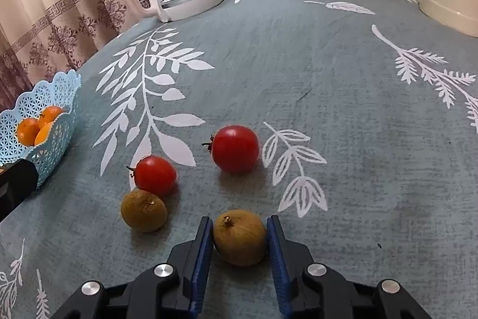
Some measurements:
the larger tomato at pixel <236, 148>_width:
2.9 centimeters.
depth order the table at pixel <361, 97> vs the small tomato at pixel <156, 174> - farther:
The table.
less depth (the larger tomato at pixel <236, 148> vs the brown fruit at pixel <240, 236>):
The brown fruit.
